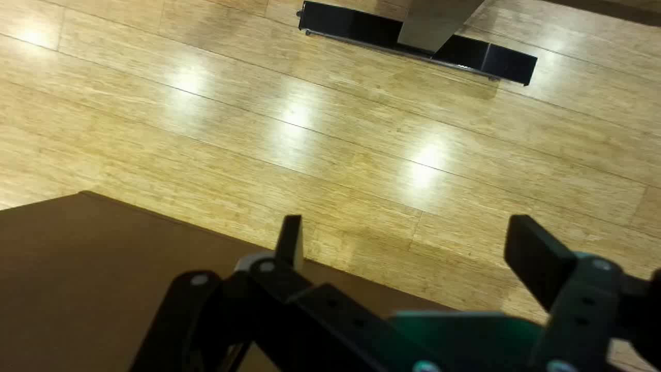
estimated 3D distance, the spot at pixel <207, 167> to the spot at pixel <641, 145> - 1.323 meters
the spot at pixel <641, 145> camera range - 1.117 meters
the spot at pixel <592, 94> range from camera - 1.102 meters
